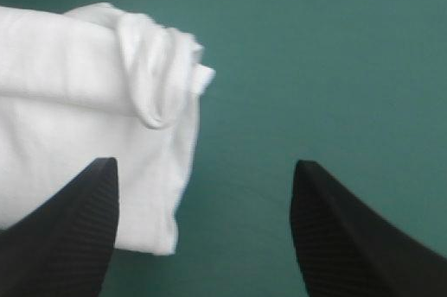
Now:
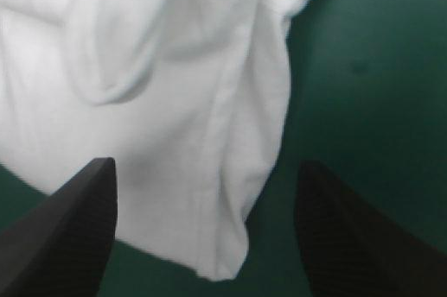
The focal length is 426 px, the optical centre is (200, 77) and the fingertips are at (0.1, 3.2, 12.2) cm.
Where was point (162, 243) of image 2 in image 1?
[134, 235]
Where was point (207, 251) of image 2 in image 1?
[162, 235]
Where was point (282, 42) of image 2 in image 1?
[196, 108]
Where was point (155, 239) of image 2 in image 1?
[130, 233]
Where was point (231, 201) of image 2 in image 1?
[168, 205]
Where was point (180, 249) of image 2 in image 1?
[145, 236]
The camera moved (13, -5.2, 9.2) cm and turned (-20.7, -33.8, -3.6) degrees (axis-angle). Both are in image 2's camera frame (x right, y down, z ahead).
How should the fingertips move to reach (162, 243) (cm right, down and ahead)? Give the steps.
Match in image 1: (134, 235)
Lens distortion: small
Corrected for the turn = (134, 235) rotated by (20.7, 33.8, 3.6) degrees = (392, 80)
Parallax in x = 392 - 162 = 230 px
Pixels from centre = 392 - 200 = 192 px
Depth = (focal length * move right - pixels from centre * move ahead) / parallax = (426 * 13 - 192 * 9.2) / 230 = (5538 - 1766.4) / 230 = 3771.6 / 230 = 16.4 cm
Right of the camera = (x - centre x) * depth / focal length = (162 - 200) * 16.4 / 426 = -1.5 cm
Down from the camera = (y - centre y) * depth / focal length = (243 - 77) * 16.4 / 426 = 6.4 cm
Offset = (right, down, depth) - fingertips = (-1.5, 6.4, 16.4) - (0.1, 3.2, 12.2) = (-1.6, 3.2, 4.2) cm
Between the fingers? no
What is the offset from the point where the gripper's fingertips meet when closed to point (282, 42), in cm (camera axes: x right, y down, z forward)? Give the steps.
Match in image 1: (196, 108)
Lens distortion: small
Corrected for the turn = (196, 108) rotated by (20.7, 33.8, 3.6) degrees = (493, -55)
Parallax in x = 493 - 282 = 211 px
Pixels from centre = 493 - 200 = 293 px
Depth = (focal length * move right - pixels from centre * move ahead) / parallax = (426 * 13 - 293 * 9.2) / 211 = (5538 - 2695.6) / 211 = 2842.4 / 211 = 13.5 cm
Right of the camera = (x - centre x) * depth / focal length = (282 - 200) * 13.5 / 426 = 2.6 cm
Down from the camera = (y - centre y) * depth / focal length = (42 - 77) * 13.5 / 426 = -1.1 cm
Offset = (right, down, depth) - fingertips = (2.6, -1.1, 13.5) - (0.1, 3.2, 12.2) = (2.5, -4.3, 1.3) cm
Between the fingers? no
